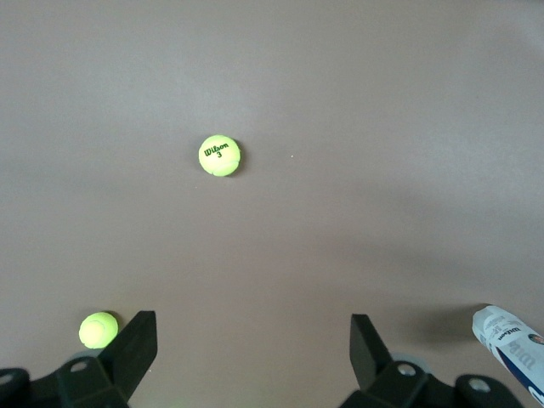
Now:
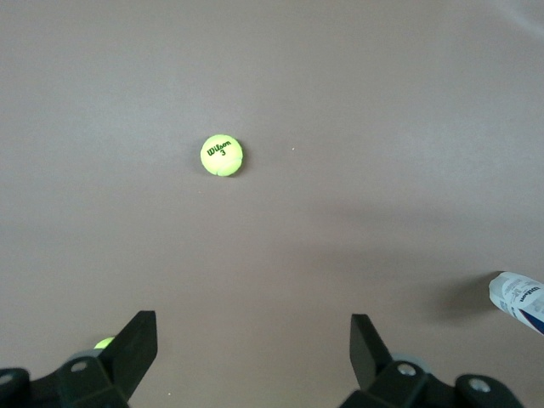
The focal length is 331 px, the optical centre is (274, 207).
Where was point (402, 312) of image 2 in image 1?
[381, 329]
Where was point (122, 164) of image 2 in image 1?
[125, 152]
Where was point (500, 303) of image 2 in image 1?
[480, 336]
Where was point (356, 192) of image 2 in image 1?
[350, 207]
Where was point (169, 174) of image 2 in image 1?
[169, 167]
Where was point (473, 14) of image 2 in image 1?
[499, 37]
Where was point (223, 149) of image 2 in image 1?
[219, 151]
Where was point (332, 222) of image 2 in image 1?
[323, 233]
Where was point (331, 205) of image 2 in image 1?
[323, 216]
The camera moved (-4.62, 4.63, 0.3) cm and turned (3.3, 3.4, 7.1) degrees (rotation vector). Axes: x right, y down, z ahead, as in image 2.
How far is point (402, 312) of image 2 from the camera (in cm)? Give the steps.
Match in image 1: (381, 329)
Lens distortion: small
Corrected for the turn = (381, 329) rotated by (-3.3, -3.4, -7.1) degrees = (377, 335)
Disparity in x = 377 − 402 = -25 px
Pixels from centre = 377 − 274 = 103 px
Depth = (focal length × move right − pixels from centre × move ahead) / disparity = (331 × (-4.62) − 103 × 0.3) / (-25) = (-1529.22 − 30.9) / (-25) = -1560.12 / (-25) = 62.4 cm
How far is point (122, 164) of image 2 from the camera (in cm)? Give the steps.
Match in image 1: (125, 152)
Lens distortion: small
Corrected for the turn = (125, 152) rotated by (-3.3, -3.4, -7.1) degrees = (97, 190)
Disparity in y = 190 − 164 = 26 px
Pixels from centre = 190 − 207 = -17 px
Depth = (focal length × move down − pixels from centre × move ahead) / disparity = (331 × 4.63 − (-17) × 0.3) / 26 = (1532.53 − (-5.1)) / 26 = 1537.63 / 26 = 59.1 cm
